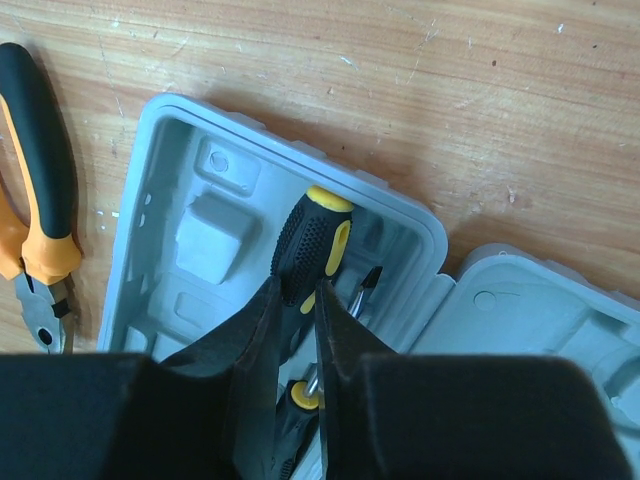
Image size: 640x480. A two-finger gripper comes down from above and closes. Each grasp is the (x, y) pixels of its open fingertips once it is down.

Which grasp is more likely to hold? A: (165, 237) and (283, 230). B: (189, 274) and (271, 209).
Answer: B

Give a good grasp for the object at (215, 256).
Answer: [[217, 153], [222, 308]]

